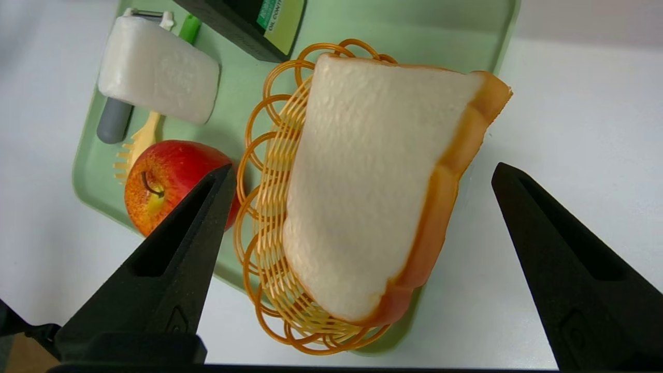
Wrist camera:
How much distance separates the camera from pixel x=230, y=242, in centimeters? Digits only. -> 28.1
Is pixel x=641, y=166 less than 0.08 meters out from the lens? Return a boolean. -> False
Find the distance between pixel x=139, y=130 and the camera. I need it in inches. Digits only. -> 13.2
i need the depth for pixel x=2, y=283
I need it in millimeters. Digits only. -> 413
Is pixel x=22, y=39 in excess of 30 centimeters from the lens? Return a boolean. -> True
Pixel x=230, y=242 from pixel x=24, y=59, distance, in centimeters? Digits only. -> 41.2
